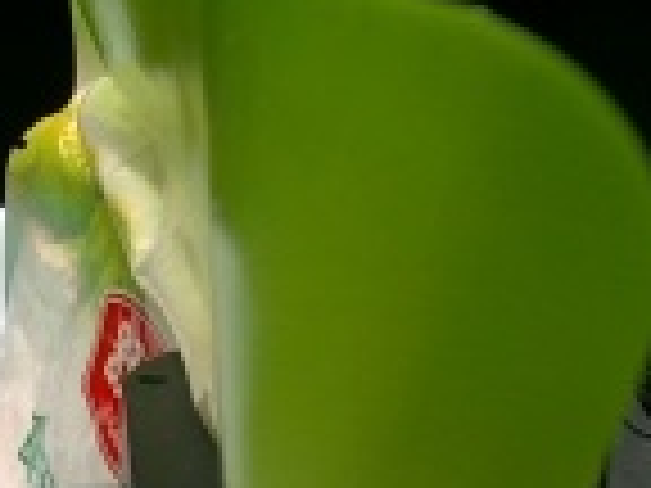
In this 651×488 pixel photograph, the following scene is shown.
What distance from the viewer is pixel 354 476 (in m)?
0.05

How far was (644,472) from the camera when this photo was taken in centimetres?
183.2

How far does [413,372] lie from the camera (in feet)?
0.16

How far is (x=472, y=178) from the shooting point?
0.05 metres

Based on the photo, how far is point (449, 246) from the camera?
0.05m

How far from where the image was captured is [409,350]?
0.05m

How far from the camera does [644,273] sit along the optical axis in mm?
43
